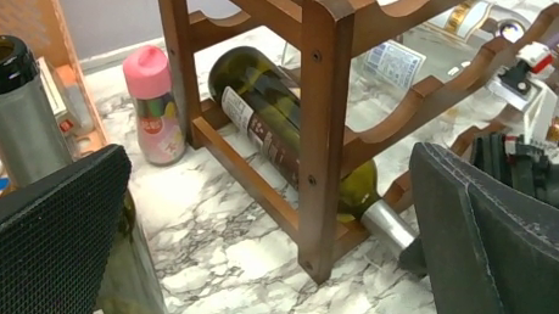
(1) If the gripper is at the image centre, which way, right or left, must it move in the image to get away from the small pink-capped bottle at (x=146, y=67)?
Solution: Right.
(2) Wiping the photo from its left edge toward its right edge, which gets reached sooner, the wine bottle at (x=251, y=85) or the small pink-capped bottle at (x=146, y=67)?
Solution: The small pink-capped bottle.
